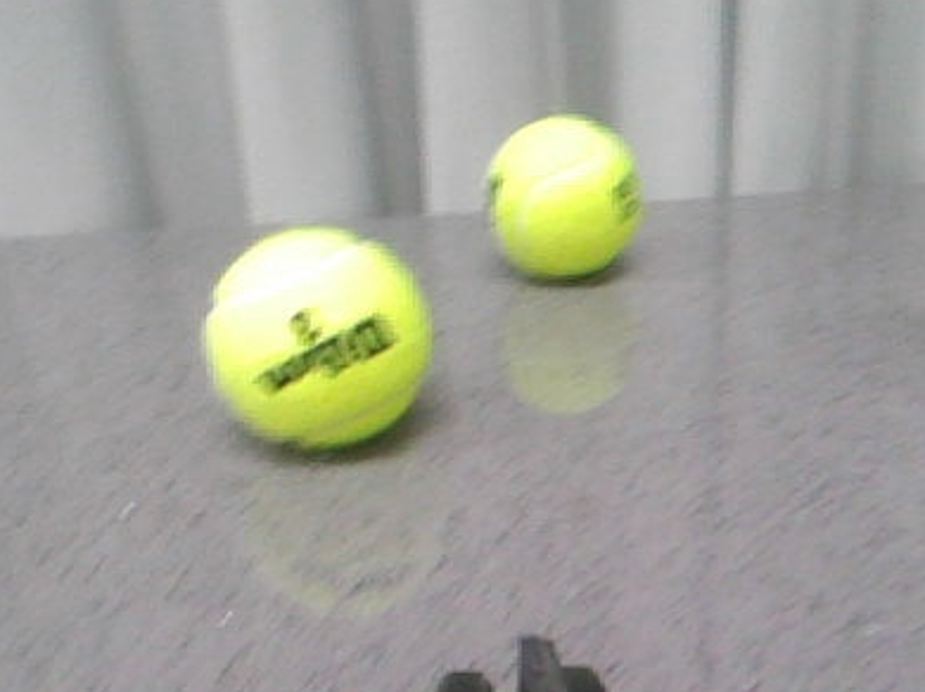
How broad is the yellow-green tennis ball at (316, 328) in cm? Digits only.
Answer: 7.1
